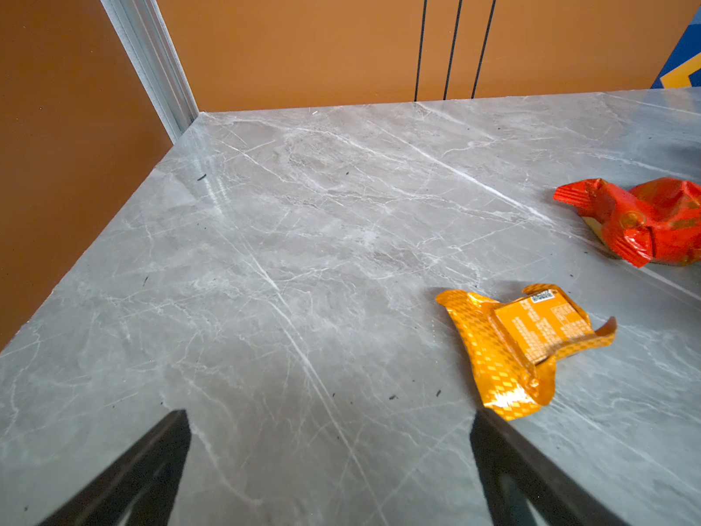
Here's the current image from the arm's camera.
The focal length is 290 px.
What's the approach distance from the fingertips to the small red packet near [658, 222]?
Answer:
4.0 inches
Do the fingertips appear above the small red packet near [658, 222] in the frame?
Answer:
no
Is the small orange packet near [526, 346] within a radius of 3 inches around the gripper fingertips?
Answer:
no
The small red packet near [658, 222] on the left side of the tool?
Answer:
no
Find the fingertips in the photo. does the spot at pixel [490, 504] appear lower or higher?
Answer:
lower
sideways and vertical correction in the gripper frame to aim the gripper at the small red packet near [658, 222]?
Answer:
7.7 inches to the right and 1.1 inches up
